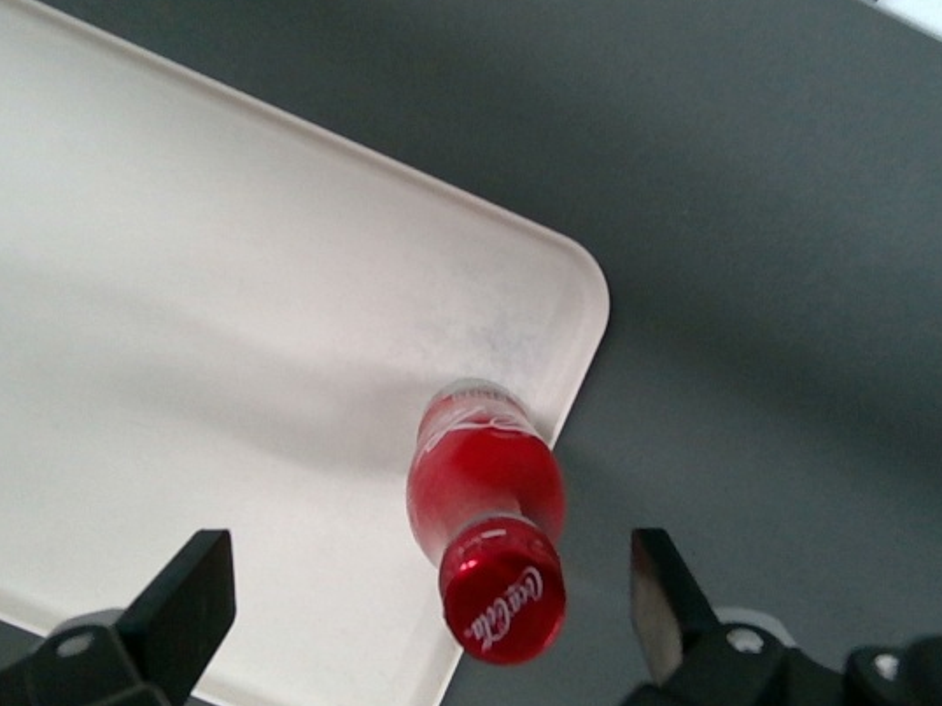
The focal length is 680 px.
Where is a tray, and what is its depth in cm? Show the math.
Location: (188, 310)
Endpoints: (34, 630), (267, 105)
Apparent size = sqrt((267 - 34)^2 + (630 - 105)^2) = 574 px
Real size ≈ 27.3 cm
Distance = focal length * real size / apparent size = 680 * 27.3 / 574 = 32.3 cm
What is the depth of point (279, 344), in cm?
32.2
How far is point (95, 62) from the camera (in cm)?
31.5
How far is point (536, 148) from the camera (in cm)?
32.9
